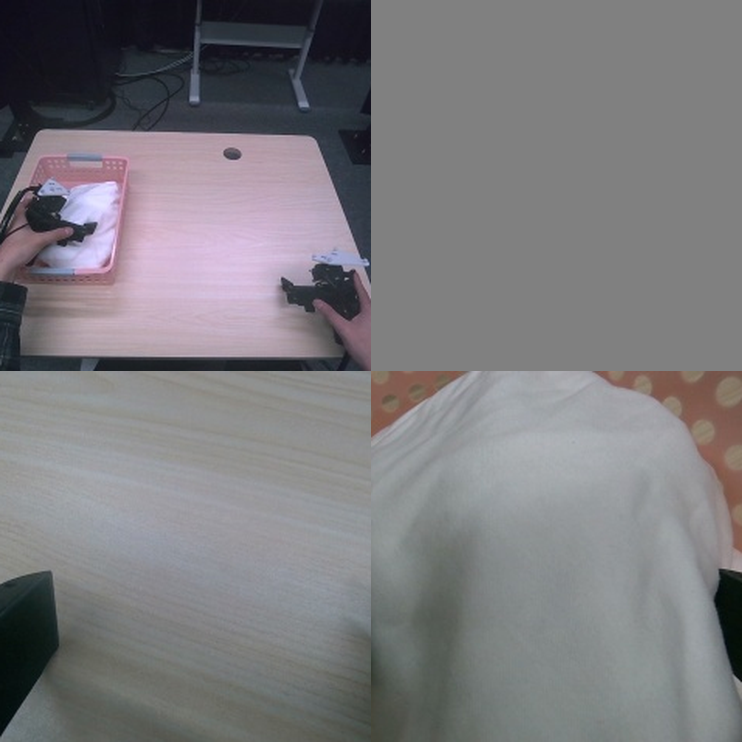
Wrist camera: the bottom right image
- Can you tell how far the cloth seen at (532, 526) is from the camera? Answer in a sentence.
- The depth of the cloth seen at (532, 526) is 6.9cm.
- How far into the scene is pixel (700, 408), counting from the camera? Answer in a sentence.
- Pixel (700, 408) is at a depth of 12.5cm.
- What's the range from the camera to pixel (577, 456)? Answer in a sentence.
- Measured from the camera, pixel (577, 456) is 8.0cm away.
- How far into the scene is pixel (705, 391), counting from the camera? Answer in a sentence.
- The estimated depth of pixel (705, 391) from the camera is 12.1cm.
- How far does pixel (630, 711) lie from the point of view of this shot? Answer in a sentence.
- The distance from the camera to pixel (630, 711) is 5.0cm.
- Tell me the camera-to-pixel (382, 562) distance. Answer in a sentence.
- Pixel (382, 562) appears at a camera distance of 6.5cm.
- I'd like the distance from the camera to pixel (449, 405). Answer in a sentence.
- Pixel (449, 405) lies at roughly 10.4cm from the camera.
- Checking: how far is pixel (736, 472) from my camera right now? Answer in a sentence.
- Seen from the camera, pixel (736, 472) lies at a depth of 12.6cm.
